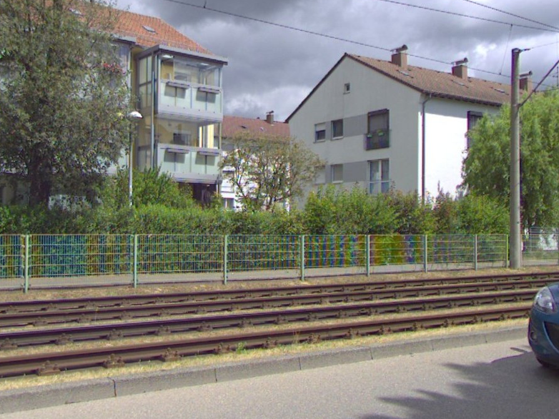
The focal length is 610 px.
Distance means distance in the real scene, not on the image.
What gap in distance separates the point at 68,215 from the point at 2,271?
6.88ft

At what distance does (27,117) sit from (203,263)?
5.44 metres

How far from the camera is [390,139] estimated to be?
3760 cm

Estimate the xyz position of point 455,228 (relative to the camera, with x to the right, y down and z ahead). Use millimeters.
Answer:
(6397, 672, 24770)

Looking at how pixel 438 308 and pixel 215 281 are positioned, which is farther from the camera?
pixel 215 281

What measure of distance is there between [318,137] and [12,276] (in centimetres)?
3109

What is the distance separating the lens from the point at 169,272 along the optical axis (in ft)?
50.6

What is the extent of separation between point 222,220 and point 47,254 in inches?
210

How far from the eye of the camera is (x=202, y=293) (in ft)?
41.7

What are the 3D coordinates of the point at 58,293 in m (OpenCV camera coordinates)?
(-4.04, 1.50, 10.78)

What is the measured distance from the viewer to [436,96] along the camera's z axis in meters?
37.7

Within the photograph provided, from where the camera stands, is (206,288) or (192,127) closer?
(206,288)

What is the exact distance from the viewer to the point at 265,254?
1900 cm

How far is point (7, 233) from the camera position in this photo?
13.7 metres

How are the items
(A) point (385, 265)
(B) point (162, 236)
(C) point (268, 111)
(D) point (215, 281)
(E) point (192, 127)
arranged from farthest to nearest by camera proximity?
(C) point (268, 111) → (E) point (192, 127) → (A) point (385, 265) → (B) point (162, 236) → (D) point (215, 281)

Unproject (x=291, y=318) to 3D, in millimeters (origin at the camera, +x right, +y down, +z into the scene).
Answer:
(164, 1655, 9921)

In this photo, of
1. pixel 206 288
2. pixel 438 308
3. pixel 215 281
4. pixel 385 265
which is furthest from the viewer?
pixel 385 265

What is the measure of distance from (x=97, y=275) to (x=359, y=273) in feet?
24.1

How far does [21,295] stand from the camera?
405 inches

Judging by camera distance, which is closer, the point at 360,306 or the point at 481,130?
the point at 360,306

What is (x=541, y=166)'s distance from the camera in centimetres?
3219

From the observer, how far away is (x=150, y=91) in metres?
24.3

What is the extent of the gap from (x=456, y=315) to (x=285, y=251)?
353 inches
